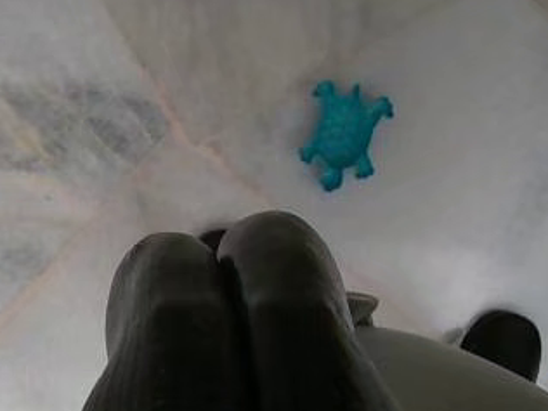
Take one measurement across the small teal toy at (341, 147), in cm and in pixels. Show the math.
Actual span ≈ 9.9 cm
Edge pixels: (332, 189), (357, 83)
Apparent span = sqrt((357 - 332)^2 + (189 - 83)^2) = 109 px
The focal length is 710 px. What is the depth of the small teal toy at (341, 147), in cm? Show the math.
Depth = focal length * actual span / apparent span = 710 * 9.9 / 109 = 64.5 cm
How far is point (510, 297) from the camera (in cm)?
63.8
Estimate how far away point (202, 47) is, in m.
0.644
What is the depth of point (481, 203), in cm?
64.0
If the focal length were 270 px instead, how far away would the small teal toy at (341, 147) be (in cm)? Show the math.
Depth = focal length * actual span / apparent span = 270 * 9.9 / 109 = 24.5 cm
